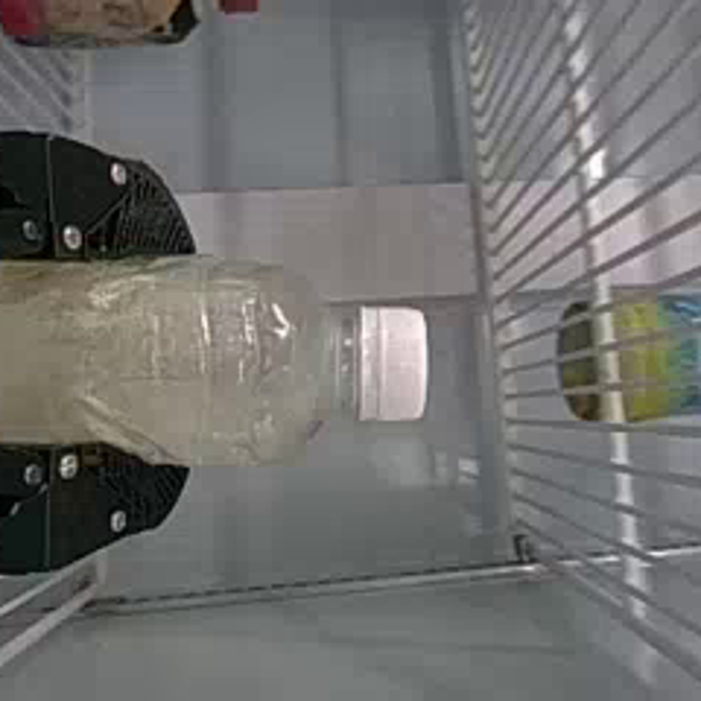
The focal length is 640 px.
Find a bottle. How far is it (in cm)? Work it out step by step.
Location: (185, 357)
Endpoints: (147, 261), (147, 460)
Size in the image = 460 − 261 = 199 px
Physical size ≈ 4.6 cm
Depth = focal length × physical size ÷ size in the image = 640 × 4.6 ÷ 199 = 14.8 cm
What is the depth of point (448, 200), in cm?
46.1
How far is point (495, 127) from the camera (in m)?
0.458
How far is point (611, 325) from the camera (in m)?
0.282
